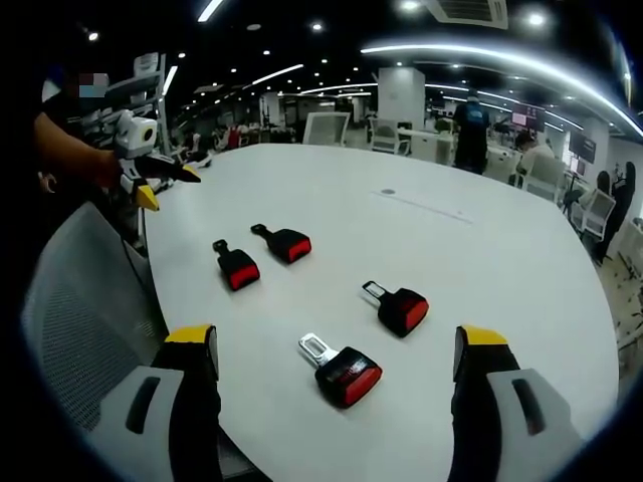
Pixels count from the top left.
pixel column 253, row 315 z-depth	25.2 centimetres.
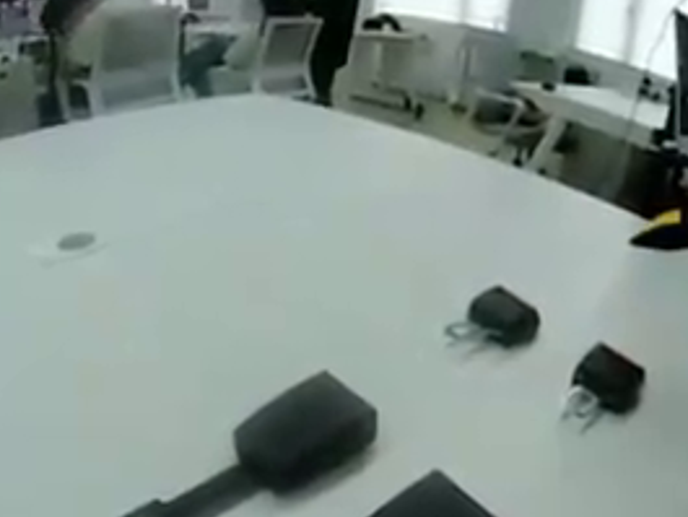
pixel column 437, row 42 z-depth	471.6 centimetres.
